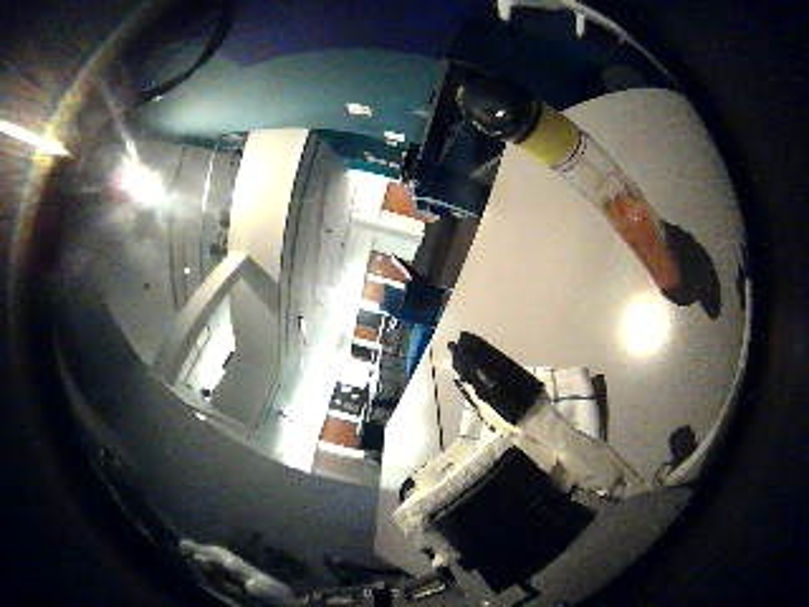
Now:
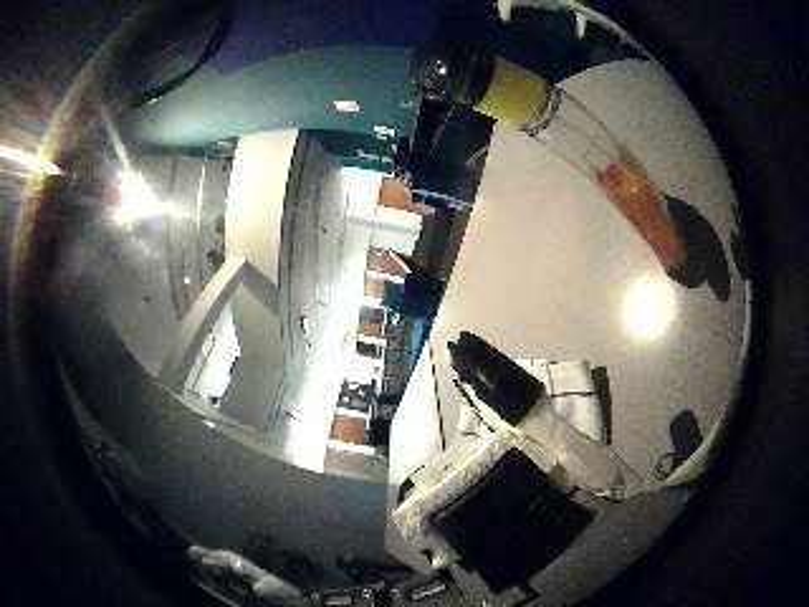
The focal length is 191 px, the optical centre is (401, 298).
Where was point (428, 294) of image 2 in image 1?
[428, 301]
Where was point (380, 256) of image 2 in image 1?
[381, 260]
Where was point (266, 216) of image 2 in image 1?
[272, 213]
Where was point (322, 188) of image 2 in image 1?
[328, 189]
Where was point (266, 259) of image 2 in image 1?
[268, 255]
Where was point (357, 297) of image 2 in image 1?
[356, 299]
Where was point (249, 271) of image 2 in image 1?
[249, 267]
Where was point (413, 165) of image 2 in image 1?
[421, 173]
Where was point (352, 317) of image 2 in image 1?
[349, 319]
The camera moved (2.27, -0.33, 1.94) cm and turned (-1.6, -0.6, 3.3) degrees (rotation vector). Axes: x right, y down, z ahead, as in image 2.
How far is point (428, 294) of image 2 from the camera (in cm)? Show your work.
Match in image 1: (428, 301)
Lens distortion: small
Without the rotation = (428, 301) rotated by (1.6, 0.6, -3.3) degrees = (430, 294)
Disparity in x = 430 - 428 = 2 px, too small to triangulate
Estimated depth: about 189.5 cm
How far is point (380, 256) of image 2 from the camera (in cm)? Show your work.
Match in image 1: (381, 260)
Lens distortion: small
Without the rotation = (381, 260) rotated by (1.6, 0.6, -3.3) degrees = (381, 256)
Disparity in x = 381 - 380 = 1 px, too small to triangulate
Estimated depth: about 556.9 cm
